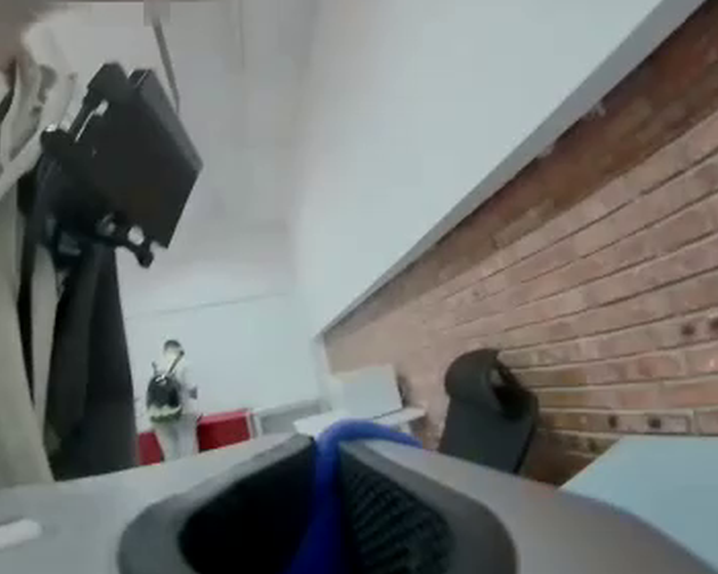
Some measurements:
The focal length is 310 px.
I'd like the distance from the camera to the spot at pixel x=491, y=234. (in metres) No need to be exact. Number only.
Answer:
0.9
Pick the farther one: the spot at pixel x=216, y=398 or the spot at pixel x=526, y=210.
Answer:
spot at pixel x=216, y=398
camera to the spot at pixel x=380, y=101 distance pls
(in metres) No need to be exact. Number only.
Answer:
1.0
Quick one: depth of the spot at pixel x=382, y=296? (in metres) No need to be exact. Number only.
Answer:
1.6
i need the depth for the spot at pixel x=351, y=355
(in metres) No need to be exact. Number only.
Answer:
2.3
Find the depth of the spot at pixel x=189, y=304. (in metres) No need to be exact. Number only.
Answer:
3.3
